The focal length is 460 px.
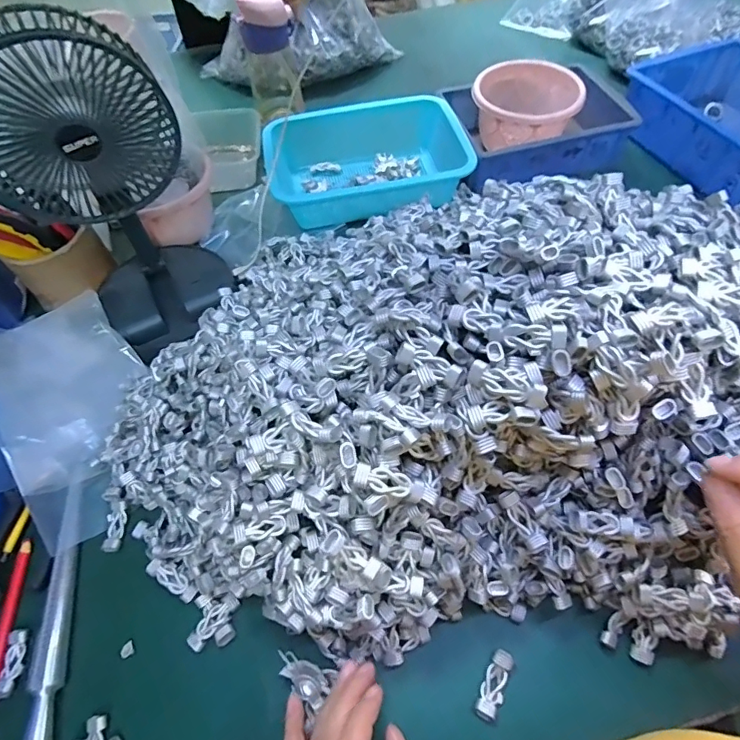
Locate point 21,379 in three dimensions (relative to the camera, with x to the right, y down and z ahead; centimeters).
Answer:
(-35.3, 0.9, 47.1)

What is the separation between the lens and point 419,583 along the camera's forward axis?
312mm

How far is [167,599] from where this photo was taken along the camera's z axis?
38.3cm

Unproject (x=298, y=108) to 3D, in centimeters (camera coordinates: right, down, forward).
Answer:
(-11.5, -42.4, 75.2)

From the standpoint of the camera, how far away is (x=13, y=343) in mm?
493

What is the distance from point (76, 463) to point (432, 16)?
41.87 inches

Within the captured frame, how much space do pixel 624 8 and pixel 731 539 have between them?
917 mm

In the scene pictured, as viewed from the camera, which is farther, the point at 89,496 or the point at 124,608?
the point at 89,496

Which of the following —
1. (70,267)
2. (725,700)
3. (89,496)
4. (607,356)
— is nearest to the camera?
(607,356)

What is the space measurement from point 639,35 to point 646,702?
915 mm

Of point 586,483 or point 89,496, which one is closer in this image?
point 586,483

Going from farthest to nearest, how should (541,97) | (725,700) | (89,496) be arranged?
1. (541,97)
2. (89,496)
3. (725,700)

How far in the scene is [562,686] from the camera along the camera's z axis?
1.136 ft

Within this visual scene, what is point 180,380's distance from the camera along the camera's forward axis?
444 millimetres

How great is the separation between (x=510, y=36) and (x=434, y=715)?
1.078 m

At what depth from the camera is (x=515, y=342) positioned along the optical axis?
0.943 ft

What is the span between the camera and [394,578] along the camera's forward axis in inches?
12.48

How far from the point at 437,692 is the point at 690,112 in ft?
2.378

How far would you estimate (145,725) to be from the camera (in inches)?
13.61

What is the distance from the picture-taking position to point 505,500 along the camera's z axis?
0.340 meters

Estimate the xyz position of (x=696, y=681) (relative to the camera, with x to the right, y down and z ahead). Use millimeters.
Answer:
(238, 227, 339)

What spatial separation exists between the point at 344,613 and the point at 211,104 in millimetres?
860

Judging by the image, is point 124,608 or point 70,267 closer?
point 124,608
